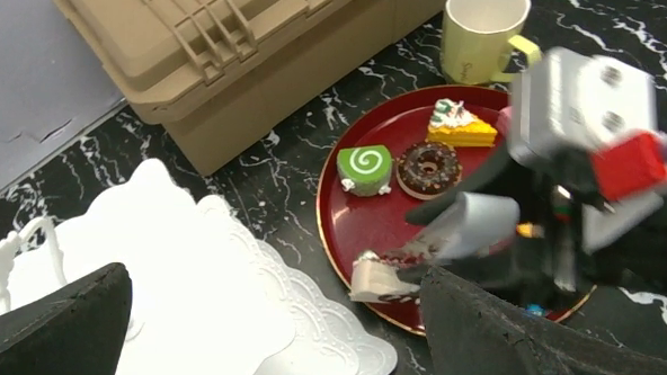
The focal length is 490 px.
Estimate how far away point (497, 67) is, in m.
0.545
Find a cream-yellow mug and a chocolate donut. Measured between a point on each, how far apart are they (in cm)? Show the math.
Cream-yellow mug: at (488, 6), depth ~ 52.4 cm
Chocolate donut: at (428, 163), depth ~ 53.5 cm
Offset across the image ~ 18.1 cm
Depth offset = 53.5 - 52.4 = 1.1 cm
Straight-line distance = sqrt(offset across the image**2 + depth offset**2) = sqrt(18.1**2 + 1.1**2) = 18.1 cm
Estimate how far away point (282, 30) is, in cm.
45.7
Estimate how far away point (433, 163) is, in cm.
53.4
